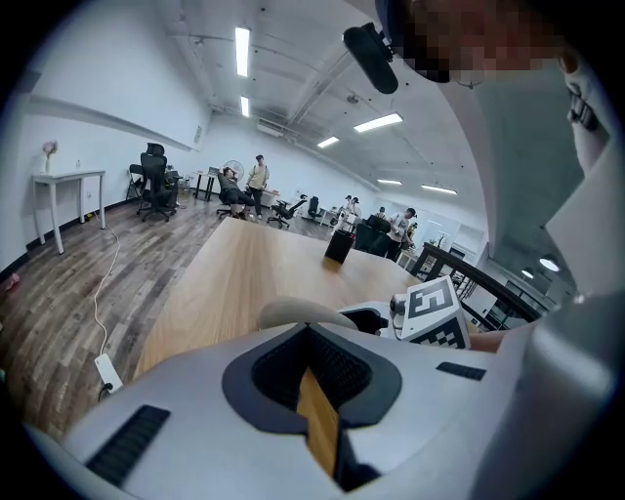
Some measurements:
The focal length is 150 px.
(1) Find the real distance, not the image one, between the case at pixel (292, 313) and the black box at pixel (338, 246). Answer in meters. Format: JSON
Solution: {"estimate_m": 0.45}
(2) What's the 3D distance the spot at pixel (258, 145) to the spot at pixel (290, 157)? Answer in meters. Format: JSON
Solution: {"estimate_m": 1.40}
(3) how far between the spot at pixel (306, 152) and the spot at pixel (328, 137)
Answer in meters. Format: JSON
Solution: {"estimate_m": 1.14}
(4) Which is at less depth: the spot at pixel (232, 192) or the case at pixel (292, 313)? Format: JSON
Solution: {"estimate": "case at pixel (292, 313)"}
